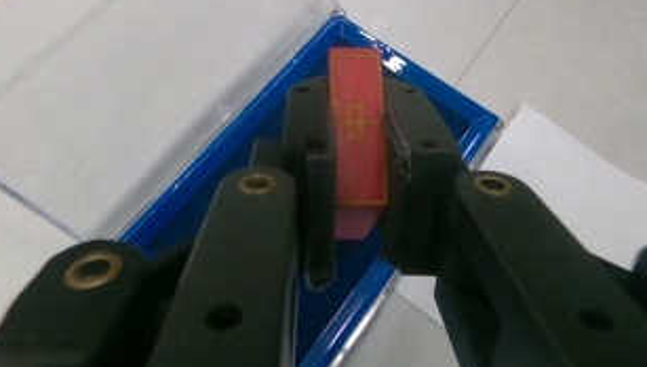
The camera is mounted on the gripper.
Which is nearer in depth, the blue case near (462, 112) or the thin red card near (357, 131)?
It's the thin red card.

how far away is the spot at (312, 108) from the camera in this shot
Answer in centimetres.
The spot at (312, 108) sits about 10.0 centimetres away.

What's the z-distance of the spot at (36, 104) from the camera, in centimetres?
Maybe 18.9 centimetres.

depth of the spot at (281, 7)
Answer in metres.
That's 0.216 metres.

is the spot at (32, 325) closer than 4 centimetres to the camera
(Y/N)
N

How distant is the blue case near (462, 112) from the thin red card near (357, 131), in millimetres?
My estimate is 98 millimetres.

